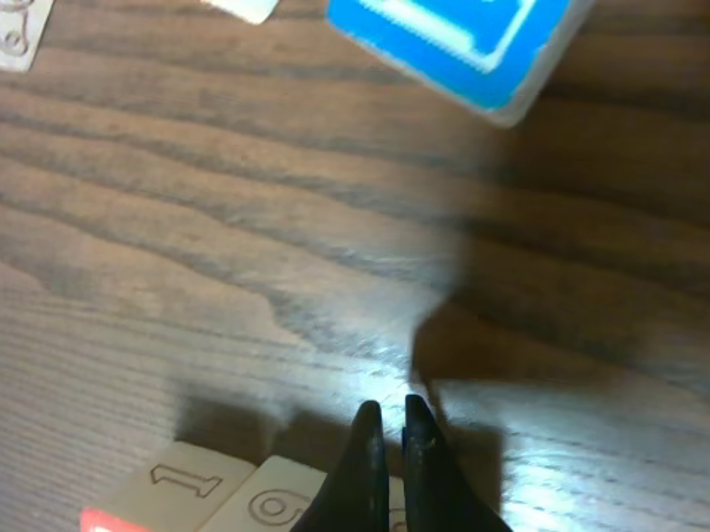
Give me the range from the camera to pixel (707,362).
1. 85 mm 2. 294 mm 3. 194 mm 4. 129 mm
1. 85 mm
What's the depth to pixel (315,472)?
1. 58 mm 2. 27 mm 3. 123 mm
3. 123 mm
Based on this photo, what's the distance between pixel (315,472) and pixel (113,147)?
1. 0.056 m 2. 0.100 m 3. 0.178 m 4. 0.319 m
2. 0.100 m
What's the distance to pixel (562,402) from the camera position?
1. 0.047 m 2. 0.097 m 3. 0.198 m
2. 0.097 m
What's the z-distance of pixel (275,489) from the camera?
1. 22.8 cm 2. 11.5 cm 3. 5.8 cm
2. 11.5 cm
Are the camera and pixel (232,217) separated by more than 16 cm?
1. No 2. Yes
1. No
